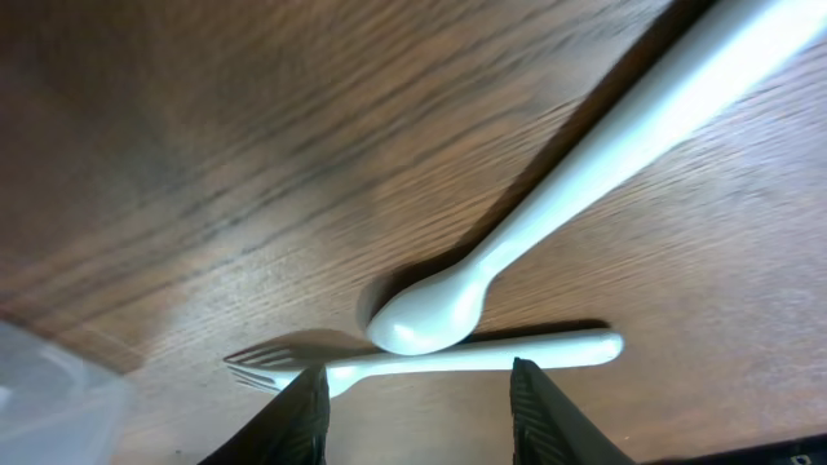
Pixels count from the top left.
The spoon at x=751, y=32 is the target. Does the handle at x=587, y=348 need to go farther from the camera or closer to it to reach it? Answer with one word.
closer
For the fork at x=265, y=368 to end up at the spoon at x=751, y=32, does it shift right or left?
right
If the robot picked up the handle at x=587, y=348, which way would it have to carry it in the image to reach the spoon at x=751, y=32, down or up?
up
